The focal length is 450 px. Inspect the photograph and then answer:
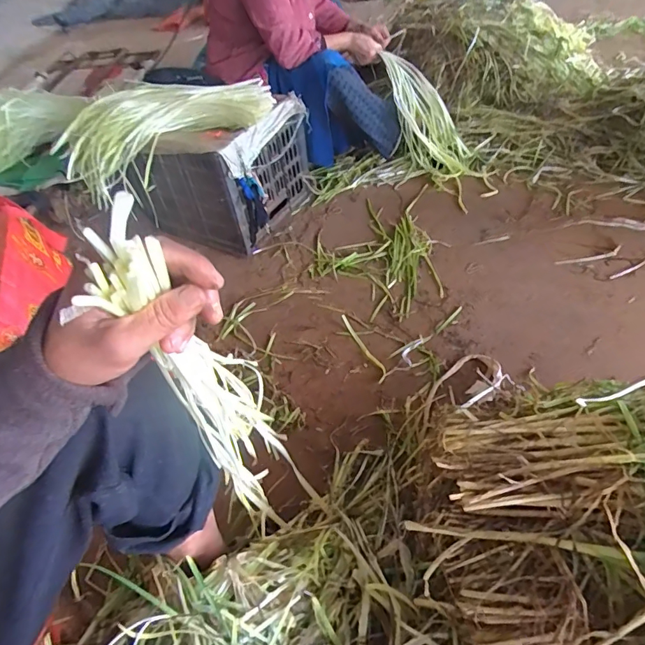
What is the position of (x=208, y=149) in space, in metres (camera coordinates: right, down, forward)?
(-0.246, -0.372, 0.969)

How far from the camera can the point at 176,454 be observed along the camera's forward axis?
43.7cm

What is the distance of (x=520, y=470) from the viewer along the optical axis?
465 mm

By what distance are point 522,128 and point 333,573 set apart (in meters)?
1.401

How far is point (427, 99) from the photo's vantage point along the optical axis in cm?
137.9

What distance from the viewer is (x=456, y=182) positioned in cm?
132.0

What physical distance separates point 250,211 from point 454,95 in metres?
0.923

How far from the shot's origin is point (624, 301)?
97.7cm

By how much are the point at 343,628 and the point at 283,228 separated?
3.131ft

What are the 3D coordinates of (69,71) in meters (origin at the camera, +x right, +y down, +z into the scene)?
(-0.918, -0.913, 1.638)

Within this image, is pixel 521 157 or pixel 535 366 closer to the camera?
pixel 535 366

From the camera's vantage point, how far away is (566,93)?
148.6cm

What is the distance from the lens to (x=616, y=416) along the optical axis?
488mm

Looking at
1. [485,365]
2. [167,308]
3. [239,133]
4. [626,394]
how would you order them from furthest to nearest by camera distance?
[239,133], [485,365], [626,394], [167,308]

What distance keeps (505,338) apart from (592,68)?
138.7cm

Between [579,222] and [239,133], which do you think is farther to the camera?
[579,222]

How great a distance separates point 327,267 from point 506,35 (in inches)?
44.74

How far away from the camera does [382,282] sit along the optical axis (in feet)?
3.528

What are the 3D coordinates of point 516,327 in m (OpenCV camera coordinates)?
(0.406, 0.010, 0.944)

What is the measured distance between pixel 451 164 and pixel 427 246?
14.32 inches

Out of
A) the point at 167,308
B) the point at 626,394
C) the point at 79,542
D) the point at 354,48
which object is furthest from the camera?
the point at 354,48

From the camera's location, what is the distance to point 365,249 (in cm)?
115.0
